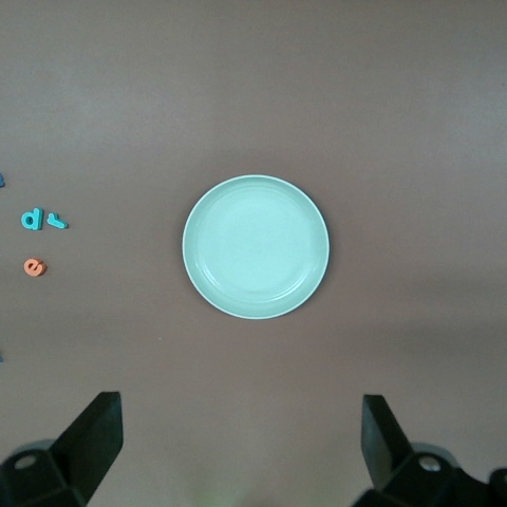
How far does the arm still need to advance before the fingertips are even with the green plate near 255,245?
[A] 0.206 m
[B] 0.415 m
[B] 0.415 m

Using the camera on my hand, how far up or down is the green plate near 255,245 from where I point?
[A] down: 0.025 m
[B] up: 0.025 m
[B] up: 0.025 m

